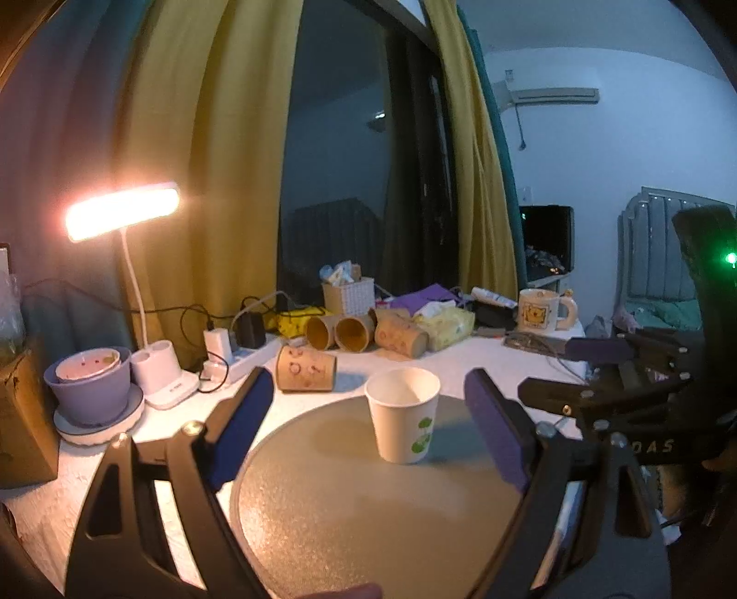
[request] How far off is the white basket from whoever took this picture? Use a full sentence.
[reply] The distance between the lens and the white basket is 647 millimeters.
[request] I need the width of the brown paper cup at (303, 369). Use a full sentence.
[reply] To grasp the brown paper cup at (303, 369), the gripper must open about 88 millimeters.
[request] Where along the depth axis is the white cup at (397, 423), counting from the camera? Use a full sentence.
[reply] The white cup at (397, 423) appears at a camera distance of 226 millimeters.
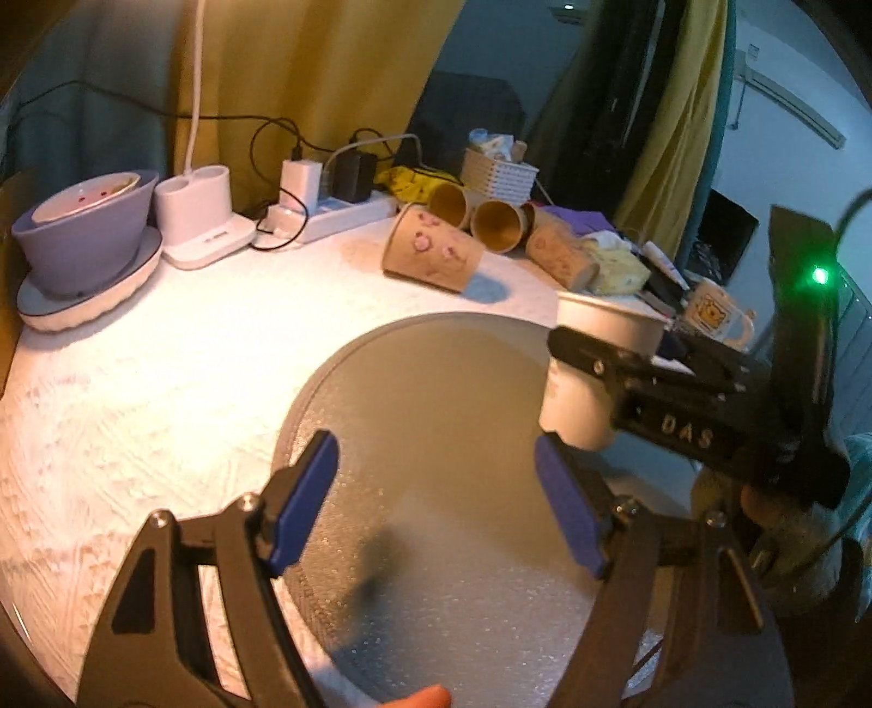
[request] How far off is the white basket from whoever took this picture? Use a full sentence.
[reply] The distance between the lens and the white basket is 480 millimeters.
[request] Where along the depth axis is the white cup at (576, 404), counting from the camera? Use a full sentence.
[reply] The white cup at (576, 404) appears at a camera distance of 172 millimeters.
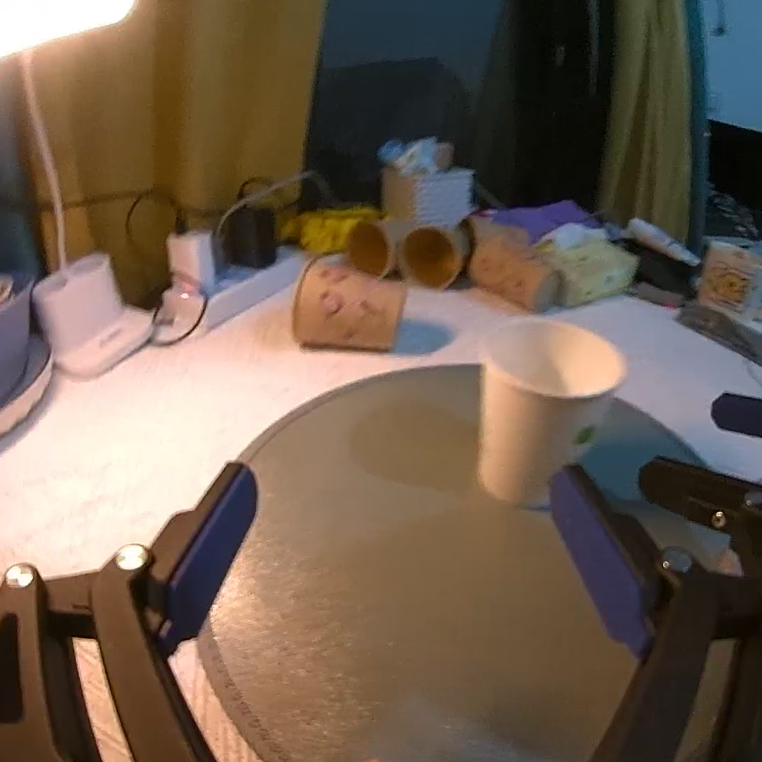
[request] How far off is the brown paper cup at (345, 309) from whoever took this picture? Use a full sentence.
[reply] The distance between the lens and the brown paper cup at (345, 309) is 336 millimeters.
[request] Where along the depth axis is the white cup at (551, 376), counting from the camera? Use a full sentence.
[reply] The white cup at (551, 376) appears at a camera distance of 235 millimeters.
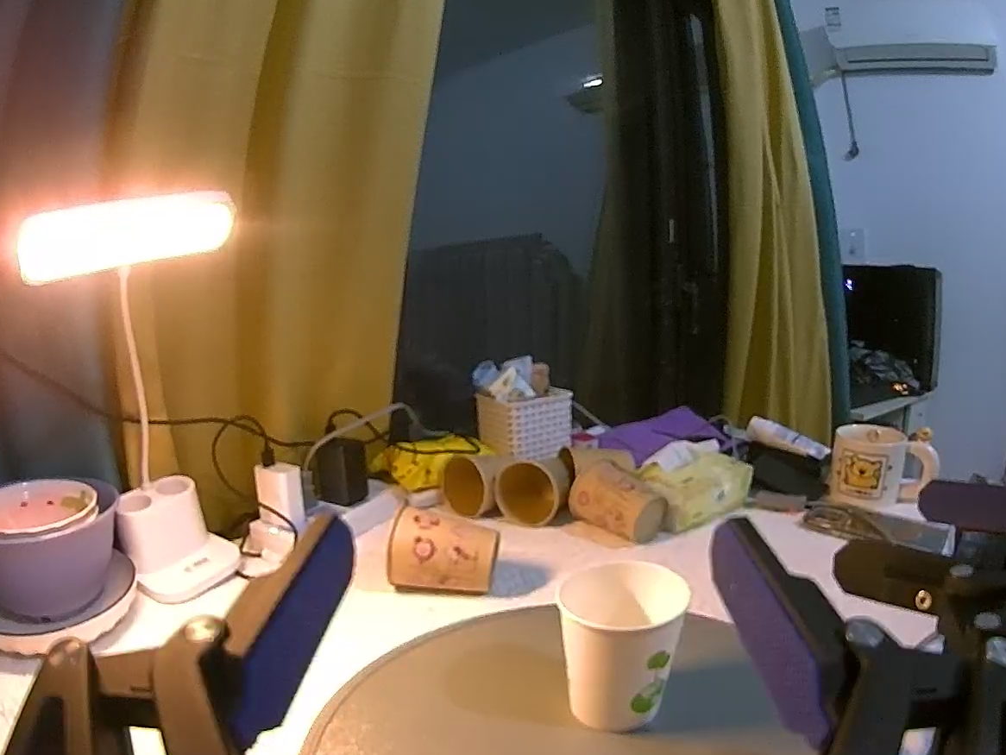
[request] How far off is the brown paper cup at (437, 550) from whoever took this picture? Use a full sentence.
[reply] The distance between the lens and the brown paper cup at (437, 550) is 396 millimeters.
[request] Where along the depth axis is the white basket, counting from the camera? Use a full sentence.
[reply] The white basket appears at a camera distance of 651 millimeters.
